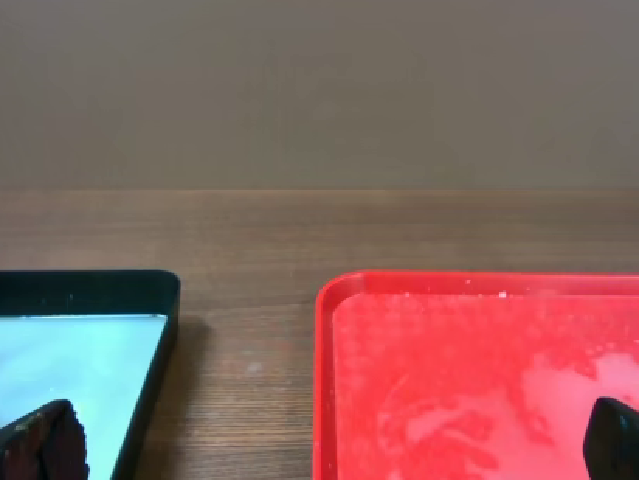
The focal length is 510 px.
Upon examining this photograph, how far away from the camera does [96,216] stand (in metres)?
0.549

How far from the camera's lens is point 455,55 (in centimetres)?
54.7

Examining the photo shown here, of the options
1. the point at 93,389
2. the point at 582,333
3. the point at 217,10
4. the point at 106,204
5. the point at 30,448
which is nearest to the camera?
the point at 30,448

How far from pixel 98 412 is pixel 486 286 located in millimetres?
306

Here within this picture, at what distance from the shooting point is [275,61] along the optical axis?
1.796 feet

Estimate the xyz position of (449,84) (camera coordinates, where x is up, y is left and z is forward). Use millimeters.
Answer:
(174, -146, 564)

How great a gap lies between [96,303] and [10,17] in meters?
0.338

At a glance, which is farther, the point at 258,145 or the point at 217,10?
the point at 258,145

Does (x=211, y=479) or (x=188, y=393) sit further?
(x=188, y=393)

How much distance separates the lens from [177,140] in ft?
1.932

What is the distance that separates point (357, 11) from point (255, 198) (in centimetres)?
23.1

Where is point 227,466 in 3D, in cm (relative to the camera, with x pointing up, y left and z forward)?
(-12.6, 5.1, 27.8)

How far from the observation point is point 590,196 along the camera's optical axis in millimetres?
607

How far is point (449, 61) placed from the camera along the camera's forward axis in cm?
55.1

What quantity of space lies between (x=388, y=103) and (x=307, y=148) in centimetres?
10.6

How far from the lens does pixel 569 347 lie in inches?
14.35

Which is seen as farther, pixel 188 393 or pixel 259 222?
pixel 259 222

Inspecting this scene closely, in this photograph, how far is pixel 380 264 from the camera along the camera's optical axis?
1.533 feet

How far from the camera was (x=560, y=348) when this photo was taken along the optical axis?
363mm

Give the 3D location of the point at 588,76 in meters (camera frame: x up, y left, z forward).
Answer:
(0.185, -0.306, 0.562)

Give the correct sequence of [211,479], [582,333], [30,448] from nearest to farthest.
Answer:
[30,448]
[211,479]
[582,333]

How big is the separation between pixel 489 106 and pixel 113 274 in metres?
0.440

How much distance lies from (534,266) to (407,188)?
0.200 m
